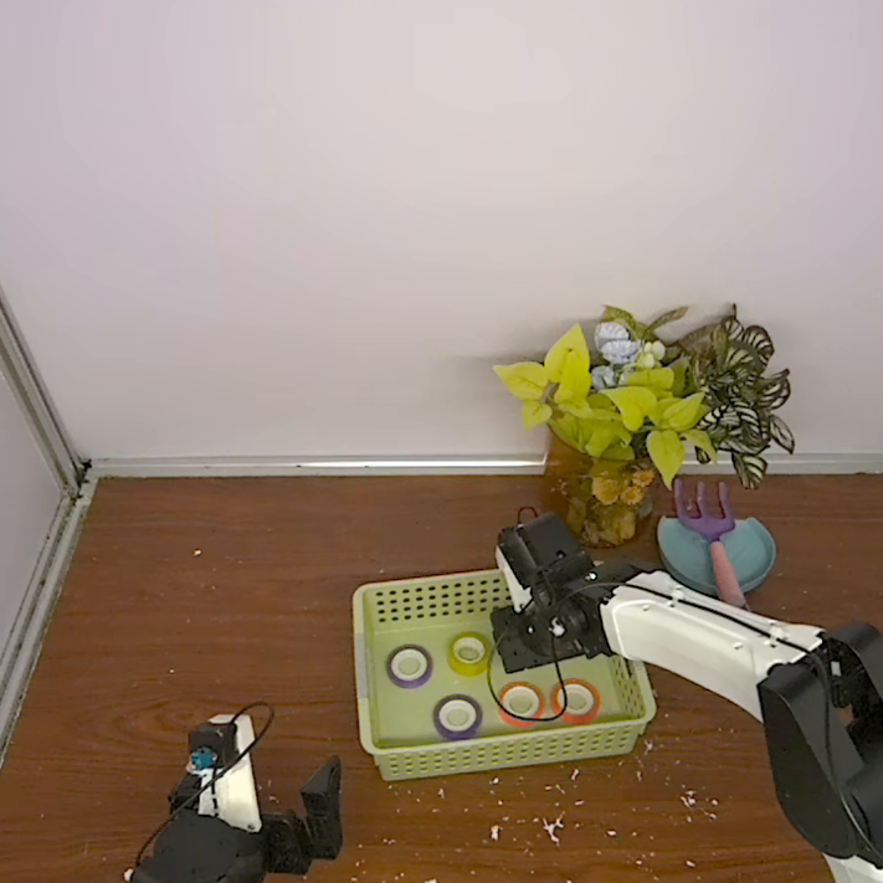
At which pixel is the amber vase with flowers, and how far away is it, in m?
(619, 404), 0.931 m
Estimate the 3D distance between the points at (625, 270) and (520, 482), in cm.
32.4
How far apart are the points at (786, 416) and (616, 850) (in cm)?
50.3
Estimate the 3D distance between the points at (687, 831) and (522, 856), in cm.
16.9
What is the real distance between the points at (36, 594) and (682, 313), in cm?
87.8
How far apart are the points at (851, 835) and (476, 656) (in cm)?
52.3
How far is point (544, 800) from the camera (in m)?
0.93
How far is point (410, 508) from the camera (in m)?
1.19
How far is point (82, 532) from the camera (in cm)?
118.4
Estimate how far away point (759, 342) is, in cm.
97.1
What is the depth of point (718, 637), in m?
0.64
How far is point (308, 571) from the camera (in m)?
1.13
